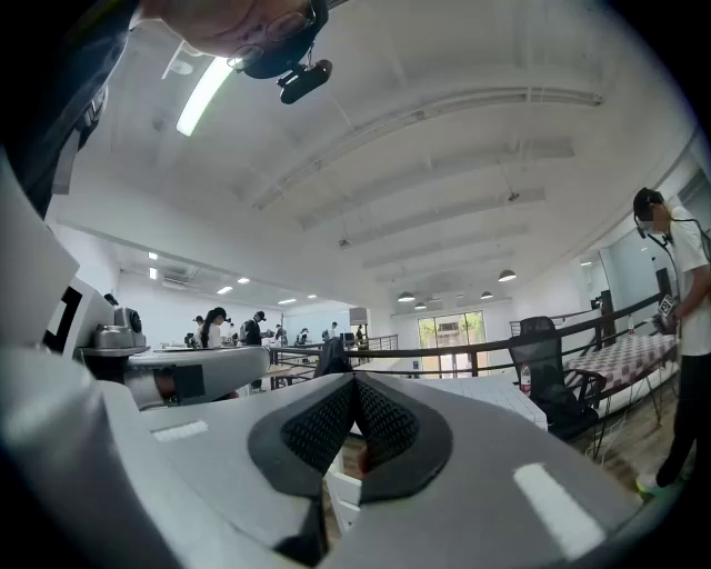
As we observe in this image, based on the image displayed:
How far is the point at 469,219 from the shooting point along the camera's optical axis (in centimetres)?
333.8

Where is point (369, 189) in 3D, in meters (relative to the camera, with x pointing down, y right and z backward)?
(-1.733, 0.257, -2.683)

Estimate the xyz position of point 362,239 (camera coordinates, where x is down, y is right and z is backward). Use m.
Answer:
(-1.206, 0.198, -4.034)

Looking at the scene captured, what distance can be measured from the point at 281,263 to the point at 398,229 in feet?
8.646

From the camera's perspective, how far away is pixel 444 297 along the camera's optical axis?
5.918 m

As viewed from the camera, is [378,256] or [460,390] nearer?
[460,390]

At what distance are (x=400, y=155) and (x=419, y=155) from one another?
29.4cm

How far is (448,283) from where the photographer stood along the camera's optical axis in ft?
18.882

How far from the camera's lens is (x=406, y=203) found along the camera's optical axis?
304.8 centimetres

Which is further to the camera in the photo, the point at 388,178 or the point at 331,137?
the point at 388,178

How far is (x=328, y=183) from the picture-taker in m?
2.460

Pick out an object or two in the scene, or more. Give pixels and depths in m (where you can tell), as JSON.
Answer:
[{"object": "chair", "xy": [347, 487]}, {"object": "table", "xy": [489, 392], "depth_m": 0.780}]

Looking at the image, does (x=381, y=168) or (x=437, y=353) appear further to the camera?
(x=381, y=168)

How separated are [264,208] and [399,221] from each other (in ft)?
9.141

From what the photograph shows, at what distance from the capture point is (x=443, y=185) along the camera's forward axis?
2.557m

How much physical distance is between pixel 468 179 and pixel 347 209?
233.7cm

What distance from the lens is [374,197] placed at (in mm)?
2758

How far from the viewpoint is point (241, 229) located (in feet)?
7.856
